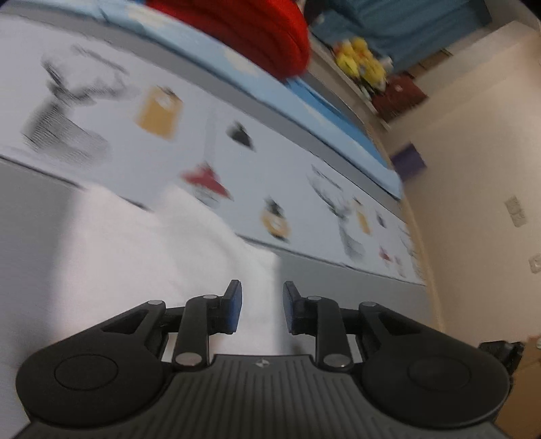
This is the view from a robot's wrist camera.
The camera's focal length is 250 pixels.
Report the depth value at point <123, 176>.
About 29.6 cm.

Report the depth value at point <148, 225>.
About 28.5 cm.

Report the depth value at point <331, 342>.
About 6.9 cm.

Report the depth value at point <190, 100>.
About 45.7 cm.

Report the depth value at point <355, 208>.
About 77.5 cm.

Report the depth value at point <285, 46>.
About 67.1 cm.

